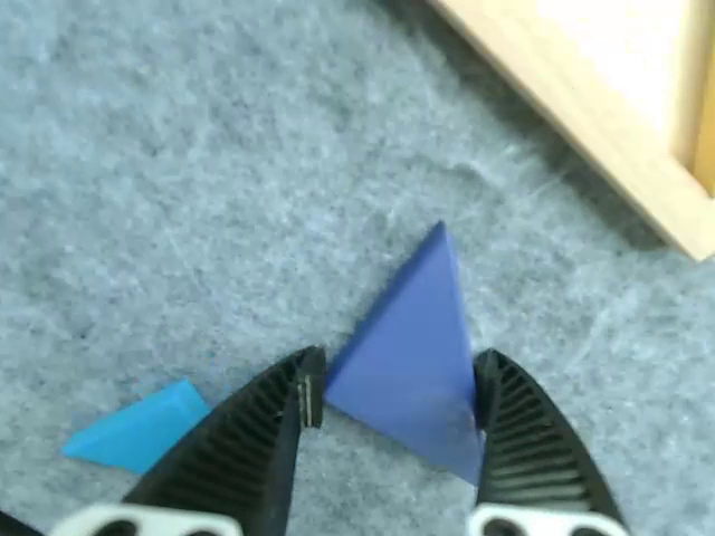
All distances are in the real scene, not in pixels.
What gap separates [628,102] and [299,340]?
0.080m

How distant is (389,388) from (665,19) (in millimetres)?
84

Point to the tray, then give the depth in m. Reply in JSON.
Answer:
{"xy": [581, 127], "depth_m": 0.087}

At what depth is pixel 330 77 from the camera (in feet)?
0.300

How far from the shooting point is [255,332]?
11.2 centimetres

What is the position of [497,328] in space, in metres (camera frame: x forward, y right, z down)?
(0.110, 0.028, 0.013)

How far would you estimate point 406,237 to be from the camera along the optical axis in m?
0.103

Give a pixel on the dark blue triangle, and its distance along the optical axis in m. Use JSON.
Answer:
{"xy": [412, 336], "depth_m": 0.105}

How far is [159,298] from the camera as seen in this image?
4.29 inches

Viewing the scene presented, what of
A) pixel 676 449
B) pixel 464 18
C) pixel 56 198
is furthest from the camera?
pixel 676 449

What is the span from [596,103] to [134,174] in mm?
85

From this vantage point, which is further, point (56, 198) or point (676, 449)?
point (676, 449)

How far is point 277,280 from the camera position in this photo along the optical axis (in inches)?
4.21

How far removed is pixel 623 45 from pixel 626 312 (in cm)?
5.3

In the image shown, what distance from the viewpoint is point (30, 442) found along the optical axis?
125 mm

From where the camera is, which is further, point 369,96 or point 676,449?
point 676,449

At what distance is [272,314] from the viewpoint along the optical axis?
11.0 cm

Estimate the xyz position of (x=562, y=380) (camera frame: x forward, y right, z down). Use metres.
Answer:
(0.115, 0.043, 0.025)

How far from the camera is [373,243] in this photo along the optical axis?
103 mm
